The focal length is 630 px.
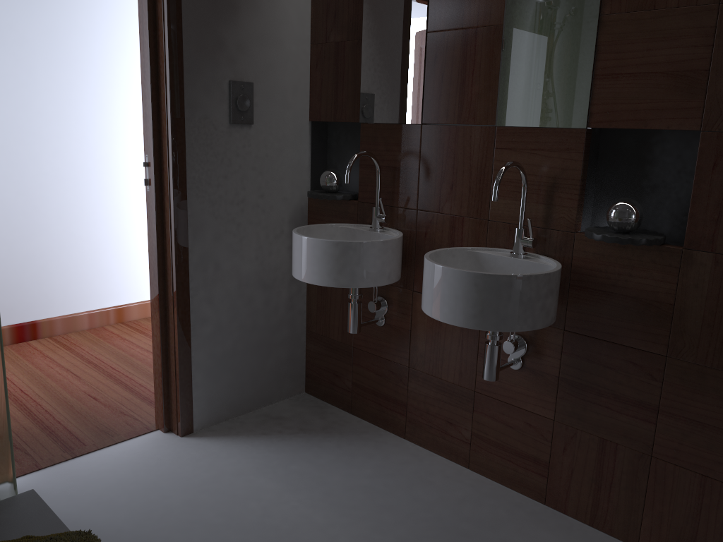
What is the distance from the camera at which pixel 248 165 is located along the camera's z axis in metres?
2.54

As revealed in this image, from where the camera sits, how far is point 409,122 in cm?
234

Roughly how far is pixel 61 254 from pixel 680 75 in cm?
327

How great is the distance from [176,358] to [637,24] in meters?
1.97

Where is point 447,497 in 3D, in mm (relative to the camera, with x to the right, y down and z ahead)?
(302, 794, 2189)

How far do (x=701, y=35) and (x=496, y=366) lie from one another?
3.61ft

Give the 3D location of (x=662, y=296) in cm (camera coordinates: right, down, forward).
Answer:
(86, 7, 179)

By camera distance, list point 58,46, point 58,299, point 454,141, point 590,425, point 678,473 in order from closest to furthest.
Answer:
1. point 678,473
2. point 590,425
3. point 454,141
4. point 58,46
5. point 58,299

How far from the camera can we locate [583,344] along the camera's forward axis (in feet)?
6.50

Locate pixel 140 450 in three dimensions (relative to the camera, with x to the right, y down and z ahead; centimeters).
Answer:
(-86, 70, 243)

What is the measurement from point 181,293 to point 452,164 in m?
1.14

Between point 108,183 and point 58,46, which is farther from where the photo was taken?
point 108,183

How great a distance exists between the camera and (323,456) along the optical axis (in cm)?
243

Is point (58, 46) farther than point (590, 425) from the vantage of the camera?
Yes

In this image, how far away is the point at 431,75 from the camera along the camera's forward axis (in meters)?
2.24

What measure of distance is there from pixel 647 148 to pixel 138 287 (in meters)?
3.16

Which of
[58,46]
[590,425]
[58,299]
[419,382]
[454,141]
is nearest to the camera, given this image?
[590,425]

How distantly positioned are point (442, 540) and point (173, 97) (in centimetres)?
177

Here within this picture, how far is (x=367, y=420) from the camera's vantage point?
8.96 ft

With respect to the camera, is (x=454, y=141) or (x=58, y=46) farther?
(x=58, y=46)

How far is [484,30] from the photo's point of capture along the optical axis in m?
2.08

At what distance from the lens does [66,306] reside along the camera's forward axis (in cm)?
370

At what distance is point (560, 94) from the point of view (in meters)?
1.92
